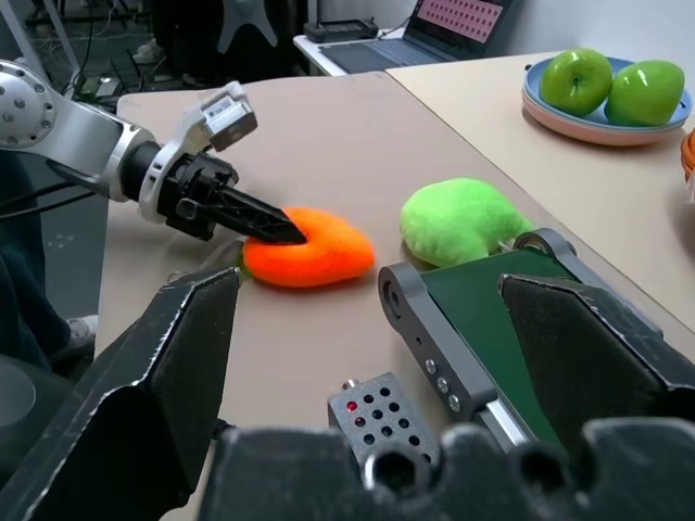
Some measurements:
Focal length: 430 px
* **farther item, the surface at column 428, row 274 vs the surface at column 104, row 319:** The surface at column 104, row 319
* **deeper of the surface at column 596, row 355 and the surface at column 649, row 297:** The surface at column 649, row 297
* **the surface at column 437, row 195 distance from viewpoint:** 0.342m
